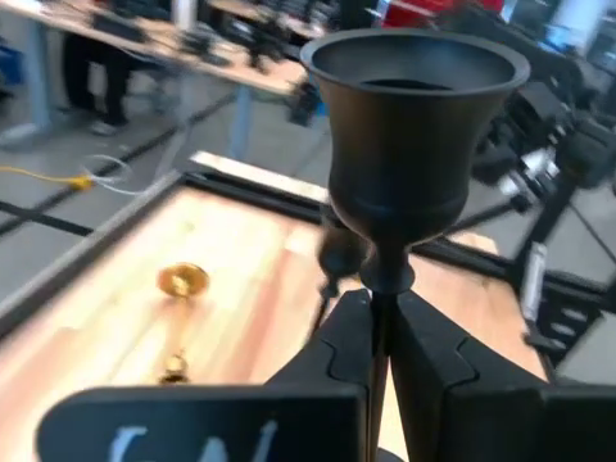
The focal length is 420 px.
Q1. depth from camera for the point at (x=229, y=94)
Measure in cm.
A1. 380.1 centimeters

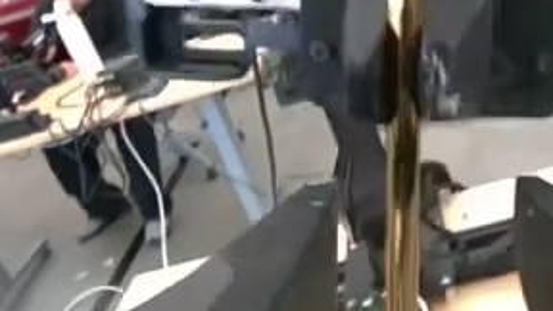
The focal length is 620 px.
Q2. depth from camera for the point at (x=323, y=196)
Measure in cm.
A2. 9.7 centimeters

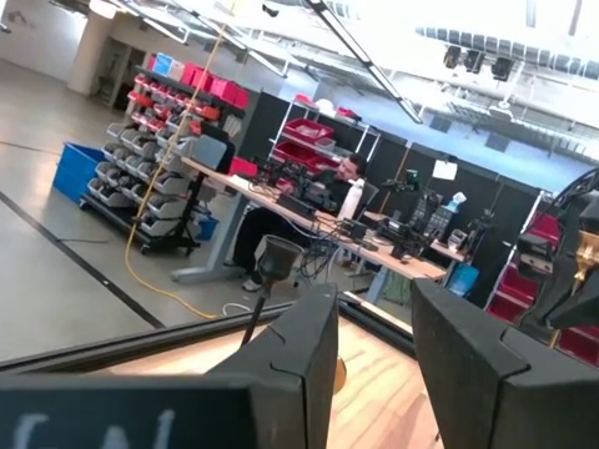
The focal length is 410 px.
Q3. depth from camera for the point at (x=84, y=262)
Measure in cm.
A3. 263.9 centimeters

